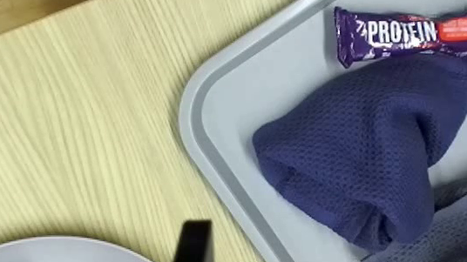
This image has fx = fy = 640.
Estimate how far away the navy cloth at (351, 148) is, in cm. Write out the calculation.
True size ≈ 14.5 cm
Edge pixels: (325, 224), (384, 59)
Size in pixels = √((384 - 325)² + (224 - 59)²) = 175 px
Distance = focal length · true size / size in pixels = 640 · 14.5 / 175 = 53.0 cm
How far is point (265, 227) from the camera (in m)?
0.55
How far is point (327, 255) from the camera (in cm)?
58.1
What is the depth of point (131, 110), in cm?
51.0
